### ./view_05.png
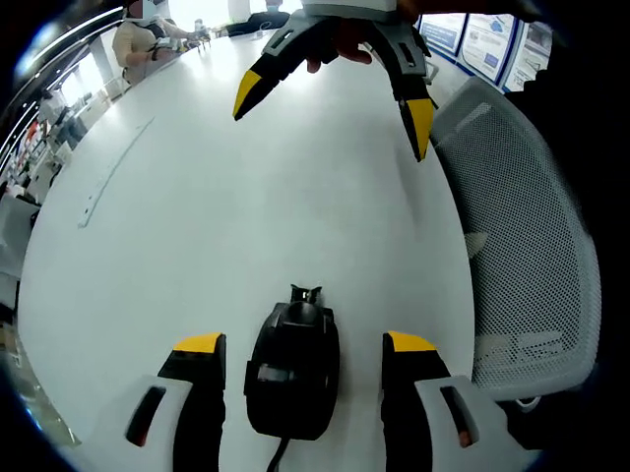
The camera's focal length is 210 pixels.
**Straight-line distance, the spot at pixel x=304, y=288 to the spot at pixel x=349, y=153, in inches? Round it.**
Around 7 inches.

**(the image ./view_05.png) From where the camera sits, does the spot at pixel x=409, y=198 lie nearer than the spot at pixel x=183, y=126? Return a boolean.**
true

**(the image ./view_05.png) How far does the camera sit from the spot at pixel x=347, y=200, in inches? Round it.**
It's 9 inches away.

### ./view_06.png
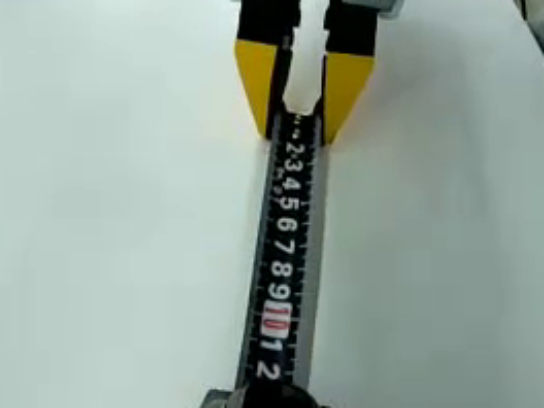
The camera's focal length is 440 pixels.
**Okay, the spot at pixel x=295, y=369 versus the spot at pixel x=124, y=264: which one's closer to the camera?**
Pretty sure it's the spot at pixel x=295, y=369.

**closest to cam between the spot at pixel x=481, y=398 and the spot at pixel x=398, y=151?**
That's the spot at pixel x=481, y=398.

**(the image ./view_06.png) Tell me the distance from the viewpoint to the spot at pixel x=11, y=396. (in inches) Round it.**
Roughly 6 inches.

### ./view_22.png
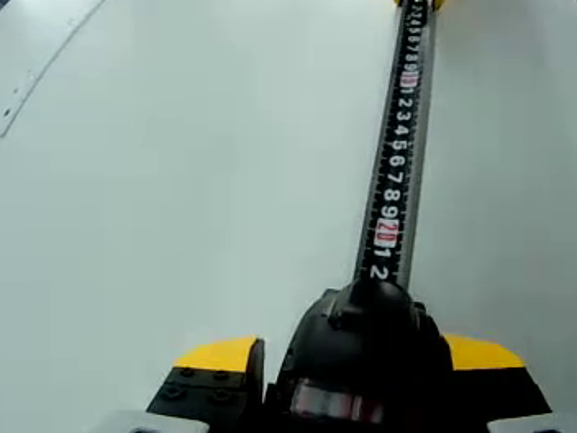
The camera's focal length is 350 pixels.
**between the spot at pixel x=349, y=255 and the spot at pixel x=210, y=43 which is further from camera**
Farther: the spot at pixel x=210, y=43

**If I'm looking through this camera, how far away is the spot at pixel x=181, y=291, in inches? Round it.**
Depth: 7 inches.

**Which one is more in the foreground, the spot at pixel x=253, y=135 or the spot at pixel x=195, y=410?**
Looks like the spot at pixel x=195, y=410.

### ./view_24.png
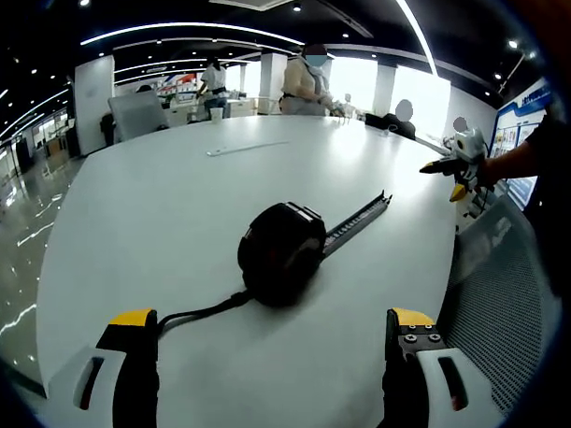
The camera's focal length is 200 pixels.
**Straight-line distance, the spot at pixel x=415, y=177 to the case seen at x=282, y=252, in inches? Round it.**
Approximately 27 inches.

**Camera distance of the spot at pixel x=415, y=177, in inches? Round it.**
Estimated at 24 inches.

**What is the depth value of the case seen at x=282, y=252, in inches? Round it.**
Close to 6 inches.

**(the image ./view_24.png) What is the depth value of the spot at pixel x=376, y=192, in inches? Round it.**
Looks like 17 inches.

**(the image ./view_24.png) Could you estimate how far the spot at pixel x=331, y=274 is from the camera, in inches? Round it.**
The depth is 9 inches.

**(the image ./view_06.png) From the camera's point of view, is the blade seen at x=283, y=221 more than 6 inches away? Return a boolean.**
true

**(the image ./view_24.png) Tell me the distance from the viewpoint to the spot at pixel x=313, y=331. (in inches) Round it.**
Around 6 inches.

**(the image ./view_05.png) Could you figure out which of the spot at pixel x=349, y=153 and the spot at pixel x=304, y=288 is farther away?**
Farther: the spot at pixel x=349, y=153

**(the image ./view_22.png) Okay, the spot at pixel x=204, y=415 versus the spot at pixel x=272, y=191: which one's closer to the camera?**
The spot at pixel x=204, y=415 is closer.

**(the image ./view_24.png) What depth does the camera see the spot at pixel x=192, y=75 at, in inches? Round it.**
About 170 inches from the camera.

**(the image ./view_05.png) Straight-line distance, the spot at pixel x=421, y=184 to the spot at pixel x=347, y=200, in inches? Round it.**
Roughly 4 inches.

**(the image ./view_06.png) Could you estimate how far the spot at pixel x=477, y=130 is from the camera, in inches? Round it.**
It's about 9 inches away.

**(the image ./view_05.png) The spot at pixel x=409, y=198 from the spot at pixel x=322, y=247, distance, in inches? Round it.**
Around 5 inches, point to point.

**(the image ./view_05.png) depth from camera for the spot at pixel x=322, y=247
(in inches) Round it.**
The camera is 8 inches from the spot at pixel x=322, y=247.

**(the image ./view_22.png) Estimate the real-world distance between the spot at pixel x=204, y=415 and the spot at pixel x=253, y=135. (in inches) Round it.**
They're about 7 inches apart.

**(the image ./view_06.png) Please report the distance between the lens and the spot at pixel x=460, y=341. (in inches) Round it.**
I'd say 7 inches.

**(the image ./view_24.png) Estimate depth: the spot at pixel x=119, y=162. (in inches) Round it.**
Roughly 19 inches.

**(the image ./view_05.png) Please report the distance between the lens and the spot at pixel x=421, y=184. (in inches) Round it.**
It's roughly 10 inches from the lens.

